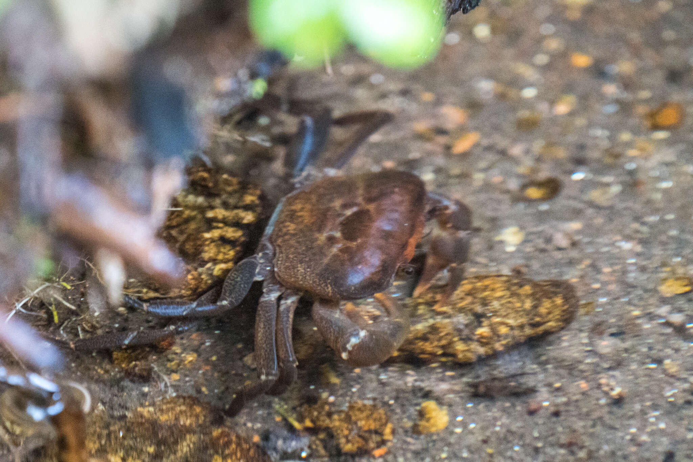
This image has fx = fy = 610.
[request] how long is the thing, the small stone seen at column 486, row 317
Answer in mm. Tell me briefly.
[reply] End to end, the small stone seen at column 486, row 317 spans about 51 millimeters.
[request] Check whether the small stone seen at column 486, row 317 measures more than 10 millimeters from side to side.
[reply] yep
